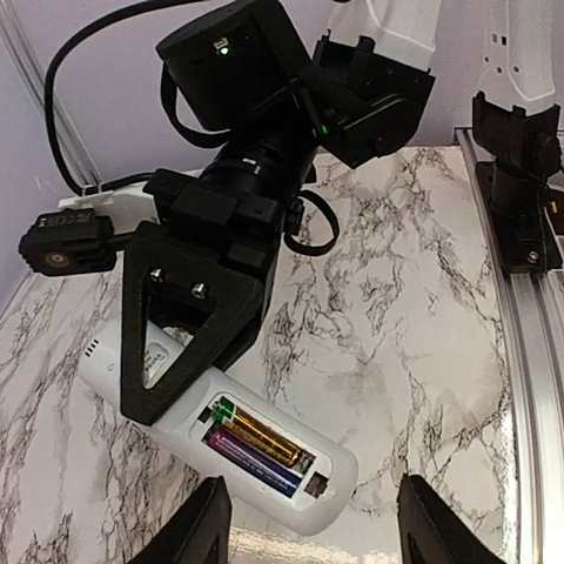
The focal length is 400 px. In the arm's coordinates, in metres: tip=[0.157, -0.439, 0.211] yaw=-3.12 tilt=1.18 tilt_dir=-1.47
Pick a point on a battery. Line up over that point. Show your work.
Battery: at (220, 440)
Spot straight below the gripper: (373, 553)
Error right in the image ≈ -0.048 m
Error up in the image ≈ 0.036 m
Image right, in the arm's axes = (cos(yaw), sin(yaw)) = (cos(-3.12), sin(-3.12)) = (-1.000, -0.022)
Image up, in the arm's axes = (-sin(yaw), cos(yaw)) = (0.022, -1.000)
Move = error right * image right + error up * image up = -0.048 * (-1.000, -0.022) + 0.036 * (0.022, -1.000) = (0.049, -0.035) m
New position = tip + move = (0.157, -0.439) + (0.049, -0.035) = (0.206, -0.474) m
Distance to move = sqrt(0.049^2 + (-0.035)^2) = 0.060 m
Lined up already (within 0.02 m)? 0.060 >= 0.02, so no
